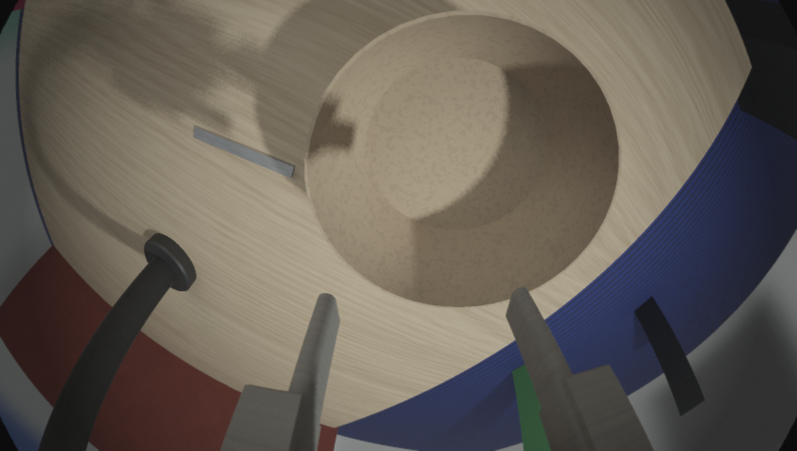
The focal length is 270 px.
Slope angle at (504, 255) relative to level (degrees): 73°
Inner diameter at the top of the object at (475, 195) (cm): 17 cm
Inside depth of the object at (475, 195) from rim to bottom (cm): 7 cm
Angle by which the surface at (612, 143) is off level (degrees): 85°
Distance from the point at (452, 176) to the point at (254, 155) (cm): 16 cm
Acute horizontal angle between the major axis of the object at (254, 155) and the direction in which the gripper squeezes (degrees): 25°
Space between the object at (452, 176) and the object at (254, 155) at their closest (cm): 6 cm
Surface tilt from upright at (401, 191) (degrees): 90°
